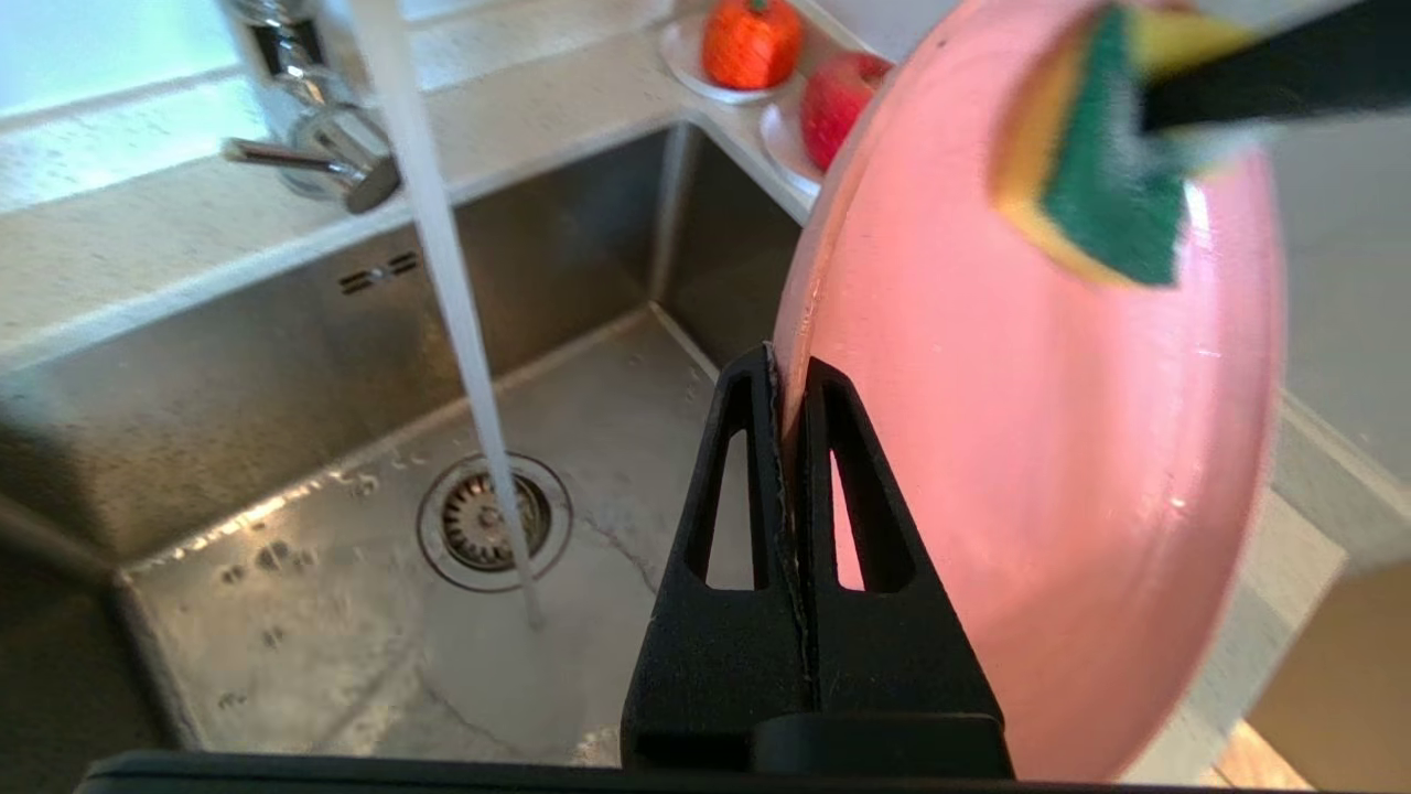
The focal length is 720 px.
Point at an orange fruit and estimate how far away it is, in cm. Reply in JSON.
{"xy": [753, 43], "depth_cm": 53.0}
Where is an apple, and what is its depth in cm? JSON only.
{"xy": [837, 102], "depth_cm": 49.4}
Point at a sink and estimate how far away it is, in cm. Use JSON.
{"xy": [332, 463], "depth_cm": 55.8}
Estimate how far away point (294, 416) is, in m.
0.491
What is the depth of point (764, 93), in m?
0.547
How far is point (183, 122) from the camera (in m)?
0.414
